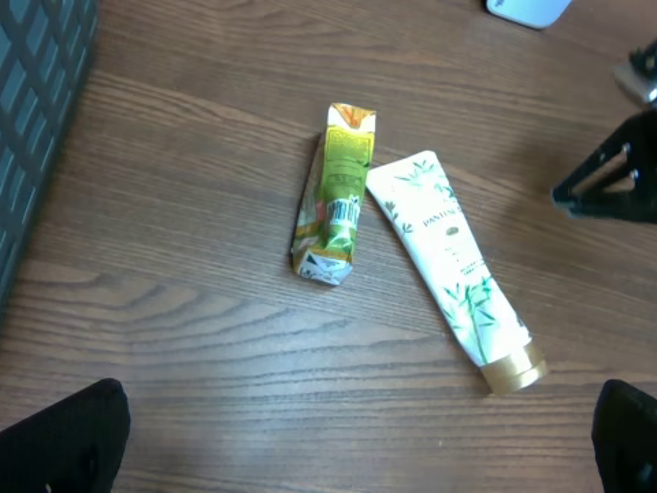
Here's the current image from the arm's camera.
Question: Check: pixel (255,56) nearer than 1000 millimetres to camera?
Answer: Yes

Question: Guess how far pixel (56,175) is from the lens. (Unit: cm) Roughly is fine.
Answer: Depth: 34 centimetres.

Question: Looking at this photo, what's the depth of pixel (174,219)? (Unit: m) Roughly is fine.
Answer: Depth: 0.35 metres.

